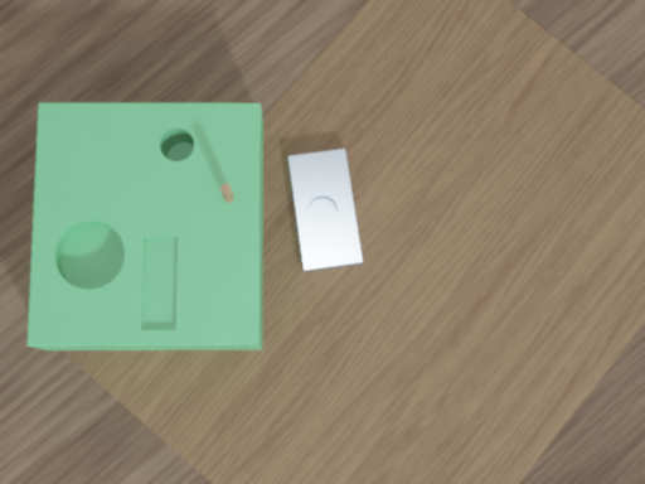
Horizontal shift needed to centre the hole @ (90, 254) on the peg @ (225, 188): 3.3 inches
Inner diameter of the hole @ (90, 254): 1.5 inches
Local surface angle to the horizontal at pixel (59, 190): 0 degrees
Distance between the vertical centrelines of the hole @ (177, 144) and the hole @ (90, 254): 3.1 inches
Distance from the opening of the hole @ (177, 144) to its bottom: 1.2 inches
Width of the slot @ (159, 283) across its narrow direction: 0.7 inches
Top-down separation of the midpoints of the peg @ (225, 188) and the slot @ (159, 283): 2.4 inches
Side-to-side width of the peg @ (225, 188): 0.2 inches
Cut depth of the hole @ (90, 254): 0.5 inches
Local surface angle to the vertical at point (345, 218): 90 degrees
